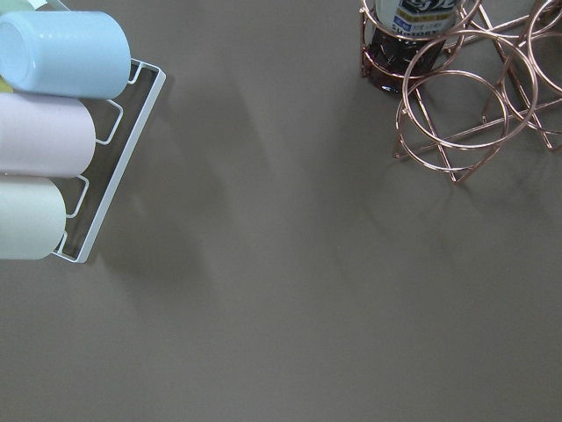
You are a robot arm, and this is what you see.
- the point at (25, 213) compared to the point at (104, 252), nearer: The point at (25, 213).
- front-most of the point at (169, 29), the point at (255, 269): The point at (255, 269).
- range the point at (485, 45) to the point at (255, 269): 31.3 cm.
